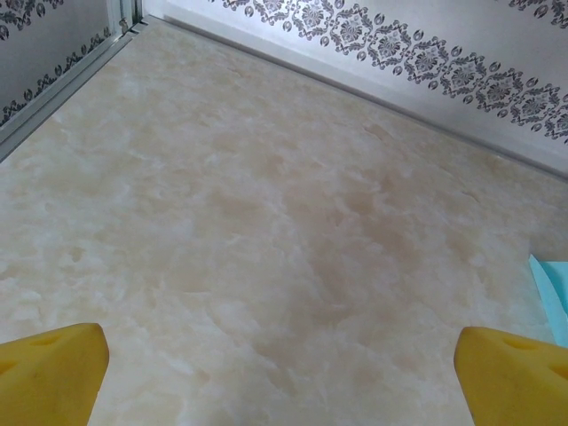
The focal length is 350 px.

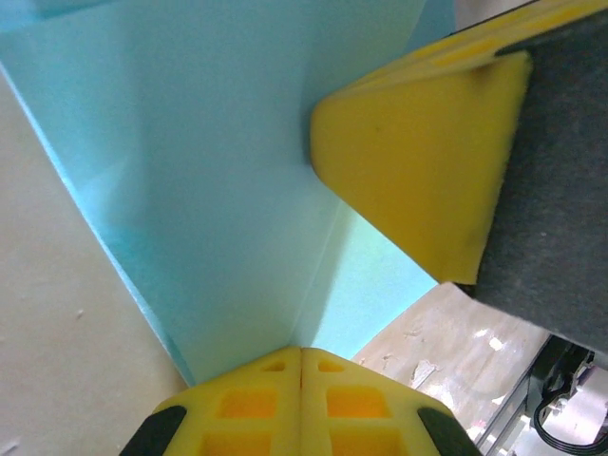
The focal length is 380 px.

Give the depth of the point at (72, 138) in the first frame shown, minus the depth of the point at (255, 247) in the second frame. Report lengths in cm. 28.4 centimetres
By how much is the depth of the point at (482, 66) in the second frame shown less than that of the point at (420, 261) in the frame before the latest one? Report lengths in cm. 34.2 centimetres
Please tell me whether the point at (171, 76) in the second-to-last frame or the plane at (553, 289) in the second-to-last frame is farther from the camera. the point at (171, 76) in the second-to-last frame
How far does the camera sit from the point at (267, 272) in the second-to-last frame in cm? 33.0 centimetres
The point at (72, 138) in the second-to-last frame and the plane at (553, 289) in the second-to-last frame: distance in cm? 54.0 centimetres
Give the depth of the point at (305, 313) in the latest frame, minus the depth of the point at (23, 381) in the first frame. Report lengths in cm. 2.5 centimetres
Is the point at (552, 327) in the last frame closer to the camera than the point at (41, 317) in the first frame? yes
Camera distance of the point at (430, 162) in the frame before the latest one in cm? 49.0 centimetres
